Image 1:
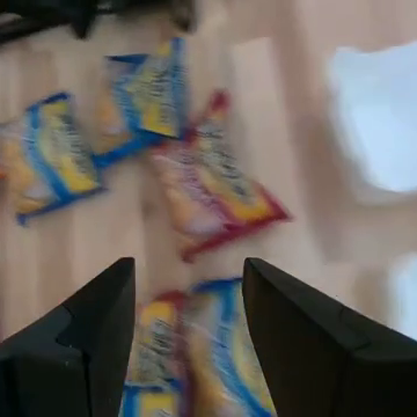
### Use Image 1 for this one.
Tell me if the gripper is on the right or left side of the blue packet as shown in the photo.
right

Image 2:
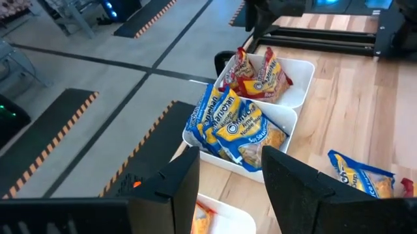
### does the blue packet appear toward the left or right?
right

